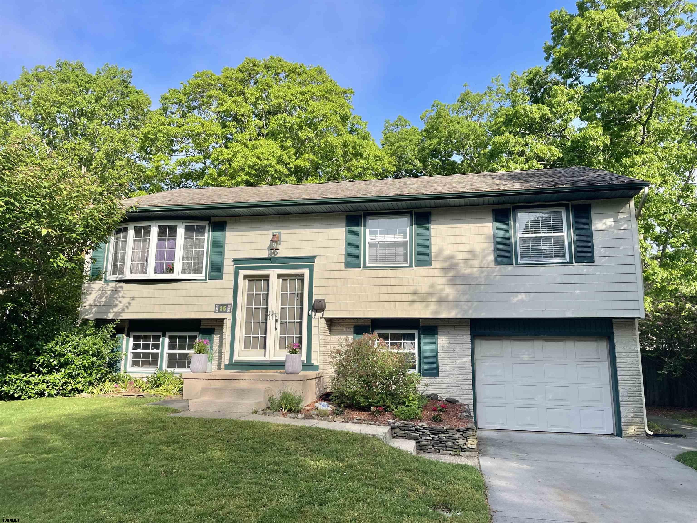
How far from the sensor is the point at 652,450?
8039 mm

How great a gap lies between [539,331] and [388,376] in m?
3.72

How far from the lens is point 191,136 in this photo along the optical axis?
20719 millimetres

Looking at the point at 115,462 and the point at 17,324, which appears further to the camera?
the point at 17,324

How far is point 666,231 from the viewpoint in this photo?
552 inches

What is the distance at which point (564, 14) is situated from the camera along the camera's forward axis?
1861cm

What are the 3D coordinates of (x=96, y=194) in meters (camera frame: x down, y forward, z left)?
(-1.50, 10.24, 5.67)

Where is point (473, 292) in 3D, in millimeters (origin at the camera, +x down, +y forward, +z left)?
(657, 9805, -2693)

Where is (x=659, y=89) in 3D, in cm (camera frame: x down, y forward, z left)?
(-563, 1491, -1019)

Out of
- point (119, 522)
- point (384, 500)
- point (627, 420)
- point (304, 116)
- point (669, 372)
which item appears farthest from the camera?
point (304, 116)

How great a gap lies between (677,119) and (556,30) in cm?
726

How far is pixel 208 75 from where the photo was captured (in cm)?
2142

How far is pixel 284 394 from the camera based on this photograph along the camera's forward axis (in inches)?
328

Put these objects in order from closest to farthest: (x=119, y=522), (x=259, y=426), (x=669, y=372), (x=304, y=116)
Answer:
1. (x=119, y=522)
2. (x=259, y=426)
3. (x=669, y=372)
4. (x=304, y=116)

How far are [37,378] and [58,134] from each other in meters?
17.9

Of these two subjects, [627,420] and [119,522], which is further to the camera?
[627,420]

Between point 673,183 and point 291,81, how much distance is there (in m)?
16.2

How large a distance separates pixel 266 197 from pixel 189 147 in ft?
35.5

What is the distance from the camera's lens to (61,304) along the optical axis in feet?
39.8

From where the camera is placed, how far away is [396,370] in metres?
8.34

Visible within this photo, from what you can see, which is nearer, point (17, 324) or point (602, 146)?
point (17, 324)

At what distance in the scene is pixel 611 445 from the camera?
8438 mm

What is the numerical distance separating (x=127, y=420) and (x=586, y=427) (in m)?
8.81
